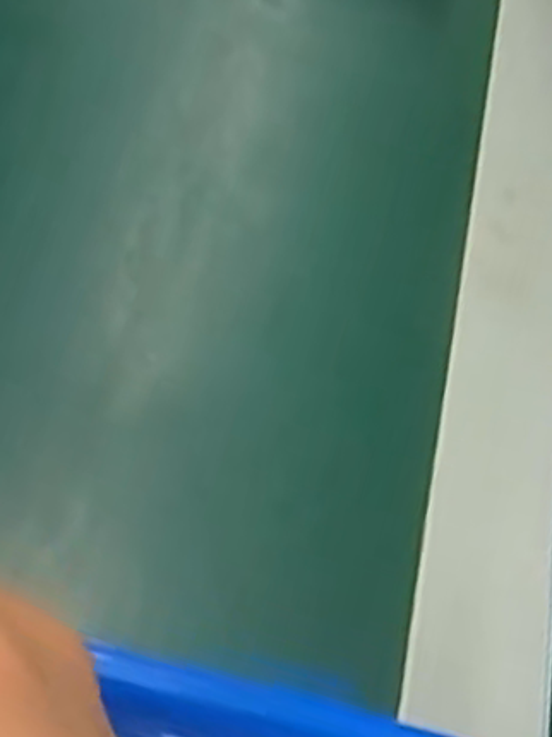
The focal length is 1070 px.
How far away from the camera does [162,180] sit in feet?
1.236

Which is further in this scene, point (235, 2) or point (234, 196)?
point (235, 2)

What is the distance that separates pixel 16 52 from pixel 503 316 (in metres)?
0.207

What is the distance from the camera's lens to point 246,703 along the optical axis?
26.2 centimetres

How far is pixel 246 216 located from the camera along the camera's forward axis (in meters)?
0.383

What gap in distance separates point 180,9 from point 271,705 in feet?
0.904

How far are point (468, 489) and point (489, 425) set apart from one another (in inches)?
1.24

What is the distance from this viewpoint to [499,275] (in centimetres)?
38.4

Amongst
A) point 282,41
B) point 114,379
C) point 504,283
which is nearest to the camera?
point 114,379

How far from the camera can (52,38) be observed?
16.07 inches

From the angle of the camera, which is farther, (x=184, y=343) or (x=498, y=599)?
(x=498, y=599)

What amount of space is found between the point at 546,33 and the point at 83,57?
20.6 centimetres

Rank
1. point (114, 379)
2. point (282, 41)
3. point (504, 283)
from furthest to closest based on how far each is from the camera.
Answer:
point (282, 41) > point (504, 283) > point (114, 379)

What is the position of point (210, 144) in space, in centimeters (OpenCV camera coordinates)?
(-2.4, -8.2, 38.7)

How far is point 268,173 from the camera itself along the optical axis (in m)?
0.393

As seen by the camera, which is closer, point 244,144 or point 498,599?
point 244,144

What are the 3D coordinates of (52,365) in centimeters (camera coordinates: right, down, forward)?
(-7.2, -0.1, 34.0)

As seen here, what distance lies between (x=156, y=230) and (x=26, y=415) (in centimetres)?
7.9

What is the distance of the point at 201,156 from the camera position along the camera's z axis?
0.385 metres

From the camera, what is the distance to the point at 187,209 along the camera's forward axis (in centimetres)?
37.4

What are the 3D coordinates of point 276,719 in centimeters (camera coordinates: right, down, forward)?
(-0.1, 8.3, 26.4)

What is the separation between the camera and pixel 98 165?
37.5 centimetres

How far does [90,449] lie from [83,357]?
0.098ft
